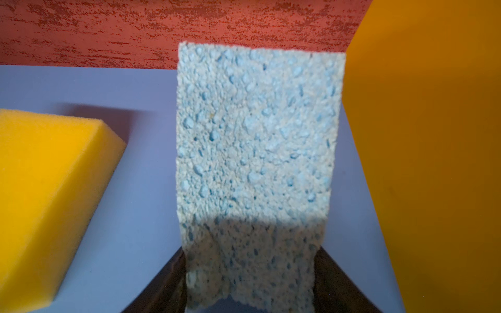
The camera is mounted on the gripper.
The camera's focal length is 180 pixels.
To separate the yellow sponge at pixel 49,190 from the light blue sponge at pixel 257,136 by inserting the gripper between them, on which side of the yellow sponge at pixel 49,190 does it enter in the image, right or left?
right
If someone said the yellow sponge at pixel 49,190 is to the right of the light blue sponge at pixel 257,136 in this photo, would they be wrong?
yes
